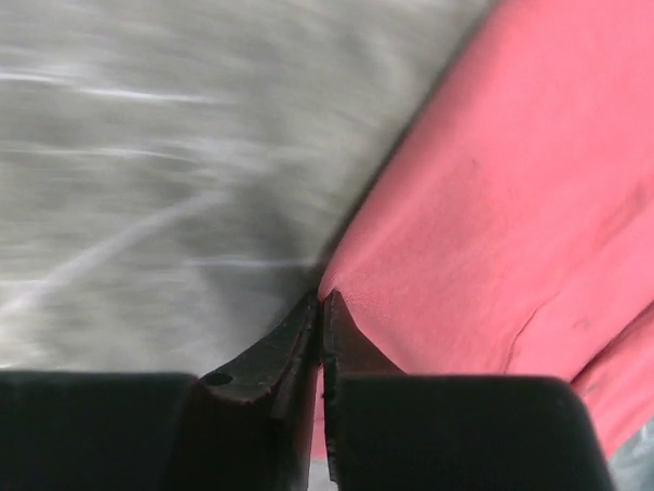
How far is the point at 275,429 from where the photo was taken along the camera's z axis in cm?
4.9

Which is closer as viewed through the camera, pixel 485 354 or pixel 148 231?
pixel 148 231

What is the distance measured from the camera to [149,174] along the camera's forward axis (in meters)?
0.114

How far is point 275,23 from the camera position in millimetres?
103

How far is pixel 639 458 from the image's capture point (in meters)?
0.337

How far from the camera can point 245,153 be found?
0.388 feet

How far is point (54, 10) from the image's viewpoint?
0.091 metres

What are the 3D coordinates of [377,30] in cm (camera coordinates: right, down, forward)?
(1.3, -5.6, 11.0)

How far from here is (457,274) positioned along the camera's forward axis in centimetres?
16.2

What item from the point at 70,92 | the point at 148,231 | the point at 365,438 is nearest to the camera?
the point at 365,438

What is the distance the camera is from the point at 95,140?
0.350 feet

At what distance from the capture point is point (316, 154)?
0.406ft

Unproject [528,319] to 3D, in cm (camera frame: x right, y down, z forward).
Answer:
(9.2, 3.4, 19.1)

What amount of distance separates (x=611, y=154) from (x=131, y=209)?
164 millimetres

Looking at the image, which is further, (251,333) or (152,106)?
(251,333)

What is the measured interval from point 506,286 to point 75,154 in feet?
0.519

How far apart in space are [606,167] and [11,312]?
8.07 inches

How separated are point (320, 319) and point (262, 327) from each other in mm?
41

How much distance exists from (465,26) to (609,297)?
156 mm

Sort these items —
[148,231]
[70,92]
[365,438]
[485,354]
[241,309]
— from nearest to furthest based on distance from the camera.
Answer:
[365,438] < [70,92] < [148,231] < [241,309] < [485,354]

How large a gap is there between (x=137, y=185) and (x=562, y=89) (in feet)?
0.433

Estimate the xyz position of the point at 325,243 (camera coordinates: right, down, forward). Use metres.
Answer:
(0.000, -0.001, 0.142)
